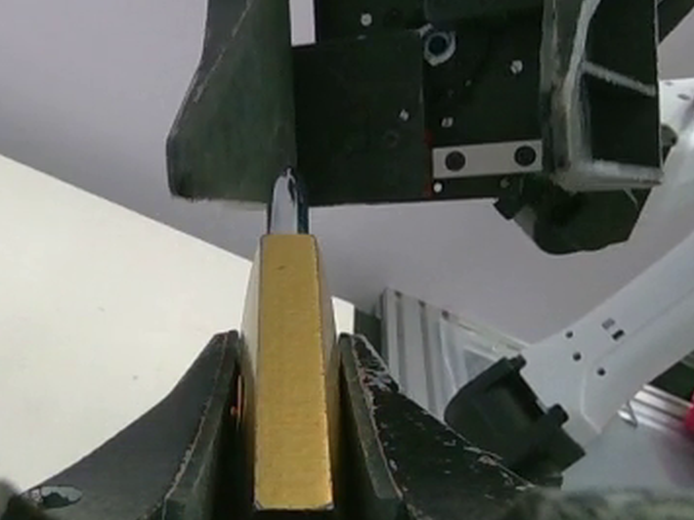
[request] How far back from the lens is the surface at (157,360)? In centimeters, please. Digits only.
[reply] 60.5
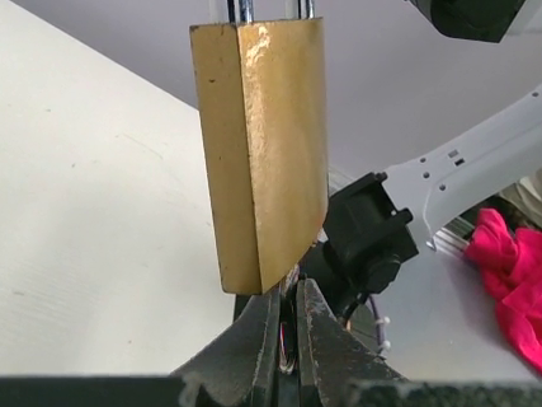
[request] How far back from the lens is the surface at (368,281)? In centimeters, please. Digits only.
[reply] 43.5
